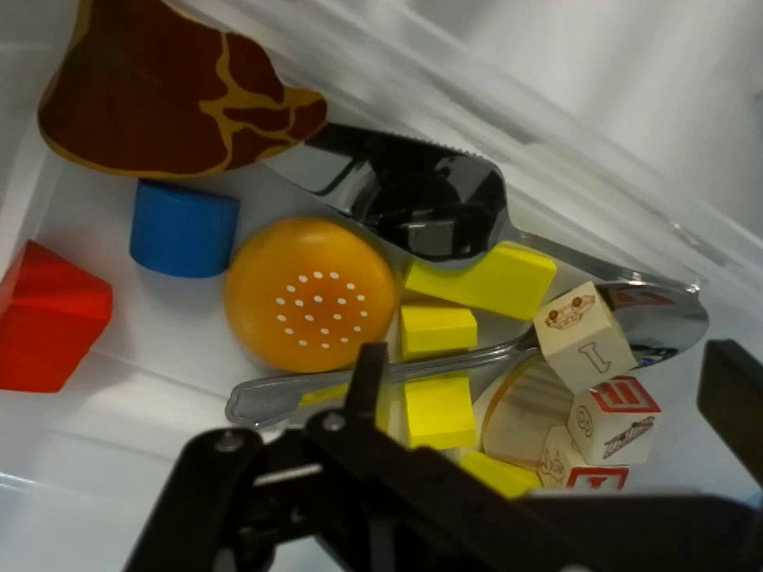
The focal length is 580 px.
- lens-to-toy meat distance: 19.5 cm
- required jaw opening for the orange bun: 7.0 cm
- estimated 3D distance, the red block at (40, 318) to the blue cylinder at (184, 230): 5.6 cm
